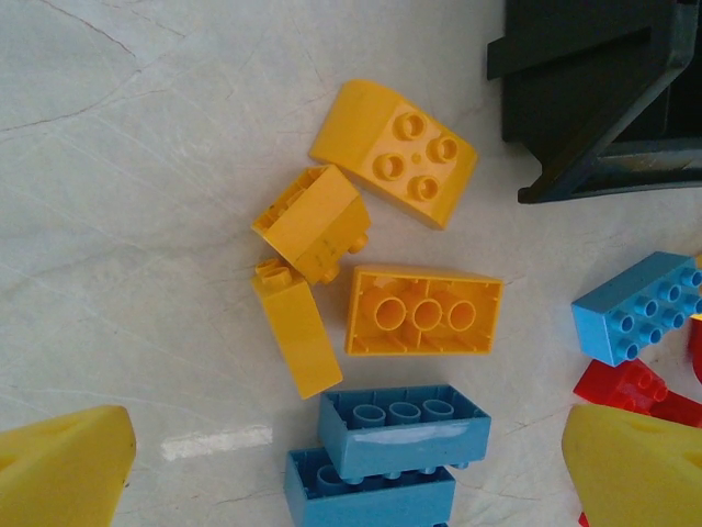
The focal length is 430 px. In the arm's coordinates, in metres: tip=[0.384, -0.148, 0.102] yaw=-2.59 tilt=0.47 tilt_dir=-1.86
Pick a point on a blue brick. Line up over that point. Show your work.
Blue brick: at (415, 500)
Going straight down, the gripper lands at: (291, 352)
Gap right in the picture ≈ 0.049 m
Gap up in the picture ≈ -0.068 m
Picture right, in the arm's axes = (cos(yaw), sin(yaw)) = (cos(-2.59), sin(-2.59)) = (-0.852, -0.524)
Picture up, in the arm's axes = (-sin(yaw), cos(yaw)) = (0.524, -0.852)
Move = gap right × picture right + gap up × picture up = 0.049 × (-0.852, -0.524) + (-0.068) × (0.524, -0.852) = (-0.077, 0.032) m
Goal = tip + move = (0.384, -0.148) + (-0.077, 0.032) = (0.307, -0.116) m
Distance to move = √((-0.077)² + 0.032²) = 0.083 m
Lined up before the move (within 0.02 m)? 0.083 ≥ 0.02, so no
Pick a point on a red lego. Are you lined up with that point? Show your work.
Red lego: at (627, 387)
Going straight down, the gripper lands at: (291, 352)
Gap right in the picture ≈ 0.175 m
Gap up in the picture ≈ -0.044 m
Picture right, in the arm's axes = (cos(yaw), sin(yaw)) = (cos(-2.59), sin(-2.59)) = (-0.852, -0.524)
Picture up, in the arm's axes = (-sin(yaw), cos(yaw)) = (0.524, -0.852)
Move = gap right × picture right + gap up × picture up = 0.175 × (-0.852, -0.524) + (-0.044) × (0.524, -0.852) = (-0.172, -0.054) m
Goal = tip + move = (0.384, -0.148) + (-0.172, -0.054) = (0.212, -0.202) m
Distance to move = √((-0.172)² + (-0.054)²) = 0.180 m
Lined up (within 0.02 m)? 0.180 ≥ 0.02, so no
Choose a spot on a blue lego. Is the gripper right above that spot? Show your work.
Blue lego: at (622, 317)
Going straight down, the gripper lands at: (291, 352)
Gap right in the picture ≈ 0.158 m
Gap up in the picture ≈ -0.006 m, after correcting for the viewing angle (in raw pixels, the point is above the landing spot)
Picture right, in the arm's axes = (cos(yaw), sin(yaw)) = (cos(-2.59), sin(-2.59)) = (-0.852, -0.524)
Picture up, in the arm's axes = (-sin(yaw), cos(yaw)) = (0.524, -0.852)
Move = gap right × picture right + gap up × picture up = 0.158 × (-0.852, -0.524) + (-0.006) × (0.524, -0.852) = (-0.138, -0.078) m
Goal = tip + move = (0.384, -0.148) + (-0.138, -0.078) = (0.246, -0.226) m
Distance to move = √((-0.138)² + (-0.078)²) = 0.159 m
Lined up (within 0.02 m)? 0.159 ≥ 0.02, so no
